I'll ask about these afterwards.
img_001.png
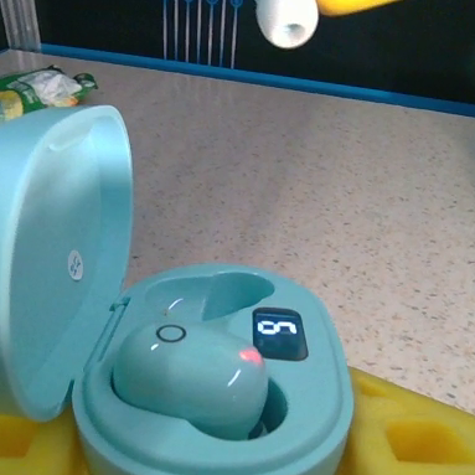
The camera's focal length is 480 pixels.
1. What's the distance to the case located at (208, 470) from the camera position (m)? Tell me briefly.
That's 0.053 meters.
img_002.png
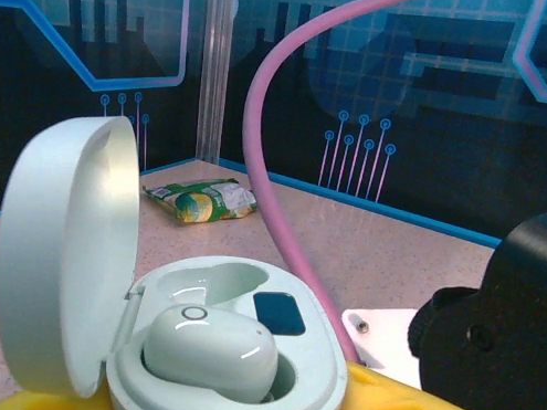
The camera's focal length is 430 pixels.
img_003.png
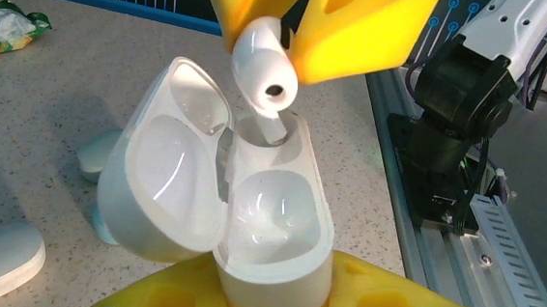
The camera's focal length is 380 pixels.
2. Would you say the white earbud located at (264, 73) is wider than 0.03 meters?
nope
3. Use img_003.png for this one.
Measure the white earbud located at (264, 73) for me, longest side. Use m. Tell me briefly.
I make the white earbud located at (264, 73) about 0.026 meters.
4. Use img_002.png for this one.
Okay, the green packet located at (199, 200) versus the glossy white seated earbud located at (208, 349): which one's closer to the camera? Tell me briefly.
The glossy white seated earbud sits closer.
